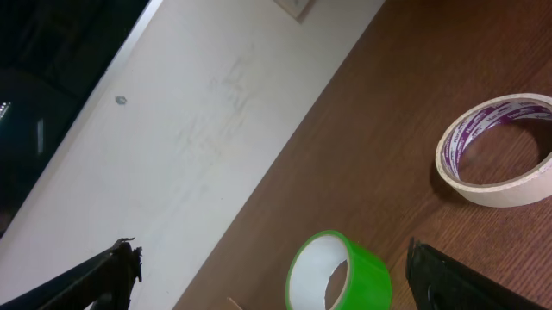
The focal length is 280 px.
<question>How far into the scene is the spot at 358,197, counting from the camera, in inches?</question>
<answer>13.7 in.</answer>
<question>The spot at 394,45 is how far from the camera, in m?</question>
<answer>About 0.484 m.</answer>
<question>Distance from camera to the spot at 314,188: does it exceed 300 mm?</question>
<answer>yes</answer>
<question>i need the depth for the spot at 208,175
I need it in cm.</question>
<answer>The depth is 62.4 cm.</answer>
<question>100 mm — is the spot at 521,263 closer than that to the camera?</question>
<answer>no</answer>
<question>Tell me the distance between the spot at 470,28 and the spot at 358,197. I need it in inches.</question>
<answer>roughly 10.0 in</answer>
